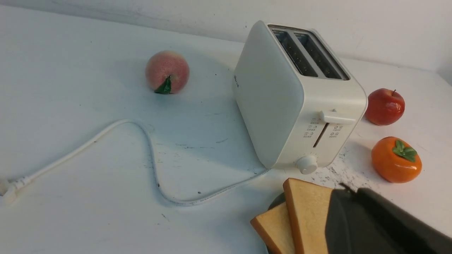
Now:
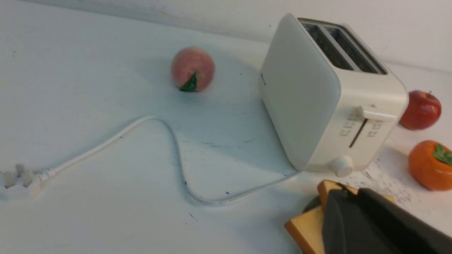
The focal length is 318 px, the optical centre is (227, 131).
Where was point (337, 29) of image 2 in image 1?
[307, 35]
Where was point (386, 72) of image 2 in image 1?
[349, 78]
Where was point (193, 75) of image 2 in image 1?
[168, 79]
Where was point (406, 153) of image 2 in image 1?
[370, 148]
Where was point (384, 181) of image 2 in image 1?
[348, 175]
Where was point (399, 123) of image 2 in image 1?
[364, 120]
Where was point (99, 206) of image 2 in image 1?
[75, 210]
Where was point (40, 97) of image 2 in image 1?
[14, 103]
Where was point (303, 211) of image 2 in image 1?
[268, 207]
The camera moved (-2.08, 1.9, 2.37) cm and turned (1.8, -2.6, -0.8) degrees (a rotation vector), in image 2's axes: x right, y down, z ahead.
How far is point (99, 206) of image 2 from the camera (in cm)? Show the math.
Match in image 1: (75, 210)
Lens distortion: small
With the camera's turn undone = (75, 210) rotated by (-1.8, 2.6, 0.8) degrees = (90, 217)
Shift in y = 217 - 206 = 11 px
Pixels from centre = 217 - 131 = 86 px
Depth = (focal length * move down - pixels from centre * move ahead) / shift = (318 * 1.9 - 86 * 2.37) / 11 = (604.2 - 203.82) / 11 = 400.38 / 11 = 36.4 cm
